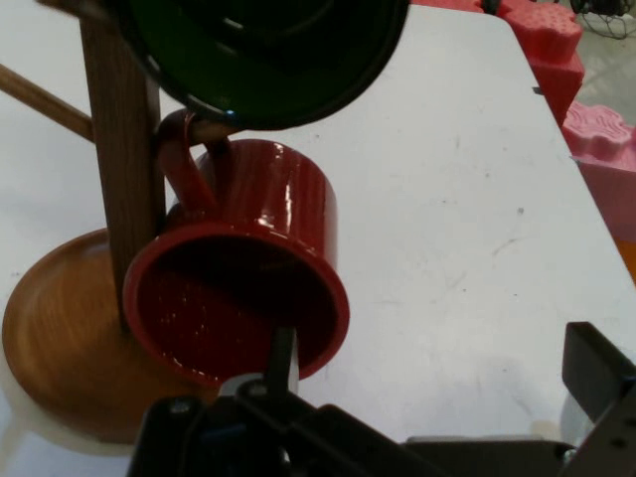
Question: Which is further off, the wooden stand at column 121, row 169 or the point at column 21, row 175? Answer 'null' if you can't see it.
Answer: the point at column 21, row 175

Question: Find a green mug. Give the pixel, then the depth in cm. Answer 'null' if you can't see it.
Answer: column 263, row 60, 23.6 centimetres

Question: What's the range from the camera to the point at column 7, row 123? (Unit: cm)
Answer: around 49.2 centimetres

